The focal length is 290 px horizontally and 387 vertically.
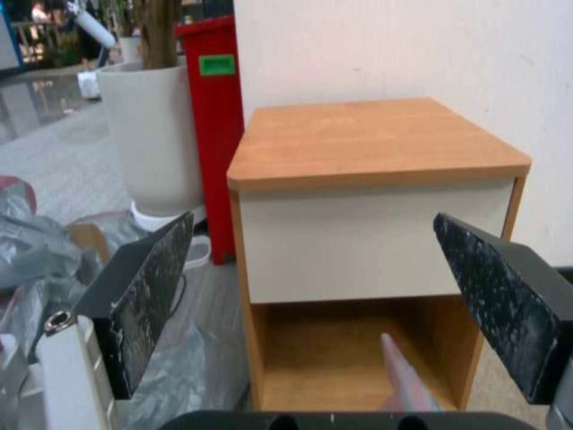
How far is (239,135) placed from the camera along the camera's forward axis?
0.847 metres

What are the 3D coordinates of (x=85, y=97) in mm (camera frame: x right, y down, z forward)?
(-2318, -1018, 3333)

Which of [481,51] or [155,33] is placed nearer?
[481,51]

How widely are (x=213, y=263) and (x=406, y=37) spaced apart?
756mm

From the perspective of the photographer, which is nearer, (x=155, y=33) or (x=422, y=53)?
(x=422, y=53)

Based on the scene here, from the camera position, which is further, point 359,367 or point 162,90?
point 162,90

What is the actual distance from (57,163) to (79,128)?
0.734 m

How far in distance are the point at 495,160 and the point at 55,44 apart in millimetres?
6356

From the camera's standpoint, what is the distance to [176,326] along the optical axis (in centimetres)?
80.3

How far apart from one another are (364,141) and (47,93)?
456.9 cm

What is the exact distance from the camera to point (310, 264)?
0.423m

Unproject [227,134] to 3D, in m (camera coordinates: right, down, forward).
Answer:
(-0.173, -0.175, 0.849)

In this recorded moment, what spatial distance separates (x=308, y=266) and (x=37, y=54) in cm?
631.6

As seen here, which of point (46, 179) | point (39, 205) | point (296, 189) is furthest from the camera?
point (46, 179)

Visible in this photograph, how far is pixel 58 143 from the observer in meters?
2.125

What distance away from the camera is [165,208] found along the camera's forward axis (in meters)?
1.028

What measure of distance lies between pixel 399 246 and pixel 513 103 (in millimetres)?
525

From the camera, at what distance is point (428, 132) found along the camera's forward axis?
0.452 m

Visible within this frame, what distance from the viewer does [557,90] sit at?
674mm

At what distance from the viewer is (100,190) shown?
149.4 centimetres

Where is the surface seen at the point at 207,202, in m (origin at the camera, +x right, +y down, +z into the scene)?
(-0.251, -0.028, 0.927)

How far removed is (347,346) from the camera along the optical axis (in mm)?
650

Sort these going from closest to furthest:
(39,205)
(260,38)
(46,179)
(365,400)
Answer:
(365,400) → (260,38) → (39,205) → (46,179)
